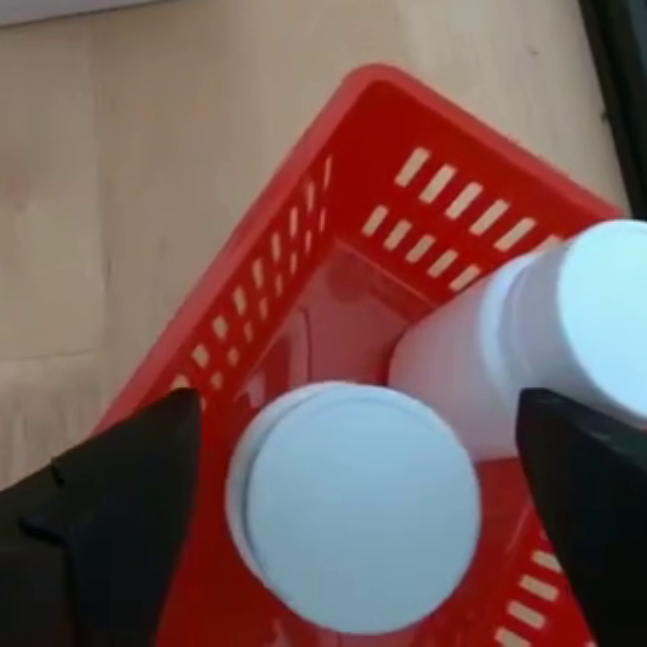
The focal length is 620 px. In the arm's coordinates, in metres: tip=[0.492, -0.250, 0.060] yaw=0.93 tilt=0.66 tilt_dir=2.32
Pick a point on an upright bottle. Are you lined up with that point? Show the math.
Upright bottle: pixel (355, 504)
Where the gripper would land, going straight down: (357, 412)
Offset right in the image ~ -0.004 m
Offset up in the image ~ -0.015 m
Image right, in the arm's axes = (cos(yaw), sin(yaw)) = (cos(0.93), sin(0.93)) = (0.598, 0.802)
Image up, in the arm's axes = (-sin(yaw), cos(yaw)) = (-0.802, 0.598)
Move = offset right * image right + offset up * image up = -0.004 * (0.598, 0.802) + (-0.015) * (-0.802, 0.598) = (0.010, -0.012) m
Target = tip + move = (0.492, -0.250) + (0.010, -0.012) = (0.502, -0.262) m
Distance to move = sqrt(0.010**2 + (-0.012)**2) = 0.016 m
Lined up (within 0.02 m)? 0.016 < 0.02, so yes
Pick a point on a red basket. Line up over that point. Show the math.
Red basket: pixel (333, 247)
Where the gripper would land, going straight down: (357, 412)
Offset right in the image ~ 0.005 m (measured in the arm's xy plane; from this camera angle, the point appears left of the landing spot)
Offset up in the image ~ 0.050 m
Image right, in the arm's axes = (cos(yaw), sin(yaw)) = (cos(0.93), sin(0.93)) = (0.598, 0.802)
Image up, in the arm's axes = (-sin(yaw), cos(yaw)) = (-0.802, 0.598)
Move = offset right * image right + offset up * image up = 0.005 * (0.598, 0.802) + 0.050 * (-0.802, 0.598) = (-0.037, 0.034) m
Target = tip + move = (0.492, -0.250) + (-0.037, 0.034) = (0.455, -0.216) m
Distance to move = sqrt((-0.037)**2 + 0.034**2) = 0.050 m
Lined up already (within 0.02 m)? 0.050 >= 0.02, so no
